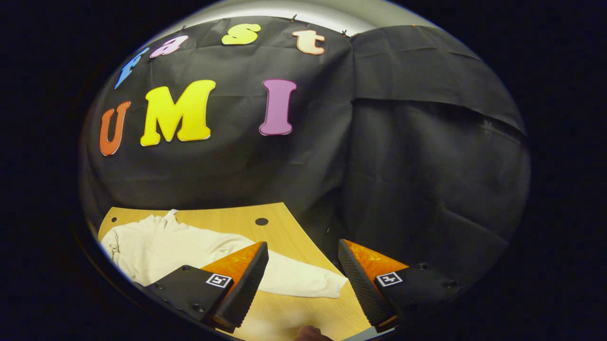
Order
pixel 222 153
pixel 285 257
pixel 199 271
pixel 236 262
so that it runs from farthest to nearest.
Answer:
pixel 222 153, pixel 285 257, pixel 236 262, pixel 199 271

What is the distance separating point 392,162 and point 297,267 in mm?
580

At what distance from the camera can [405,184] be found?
521 millimetres

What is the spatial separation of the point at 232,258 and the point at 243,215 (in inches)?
22.73

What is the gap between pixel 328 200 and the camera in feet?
2.956

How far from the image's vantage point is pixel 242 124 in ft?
1.922

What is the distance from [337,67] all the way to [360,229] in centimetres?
104.1

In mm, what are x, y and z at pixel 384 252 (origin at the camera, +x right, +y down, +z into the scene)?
(397, 440, 579)

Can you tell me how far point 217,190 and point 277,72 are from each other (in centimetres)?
69.5

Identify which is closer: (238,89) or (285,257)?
(285,257)

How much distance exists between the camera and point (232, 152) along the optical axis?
60.5cm

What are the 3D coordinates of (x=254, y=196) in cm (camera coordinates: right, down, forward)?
(-24.5, 12.8, 71.8)

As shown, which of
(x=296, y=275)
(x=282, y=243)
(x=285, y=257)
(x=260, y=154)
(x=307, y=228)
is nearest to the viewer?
(x=296, y=275)

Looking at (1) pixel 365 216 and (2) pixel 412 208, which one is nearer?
(2) pixel 412 208

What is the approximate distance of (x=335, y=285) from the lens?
287 millimetres

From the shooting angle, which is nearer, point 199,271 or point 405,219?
point 199,271

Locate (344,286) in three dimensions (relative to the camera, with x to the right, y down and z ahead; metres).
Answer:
(0.105, 0.333, 0.283)

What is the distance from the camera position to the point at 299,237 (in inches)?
19.88

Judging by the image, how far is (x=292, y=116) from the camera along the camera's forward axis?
671 mm

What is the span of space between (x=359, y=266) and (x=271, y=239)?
0.463m

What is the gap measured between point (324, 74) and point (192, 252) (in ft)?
3.433

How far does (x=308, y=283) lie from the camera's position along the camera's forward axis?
0.298m

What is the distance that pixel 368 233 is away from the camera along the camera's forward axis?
68.7 cm
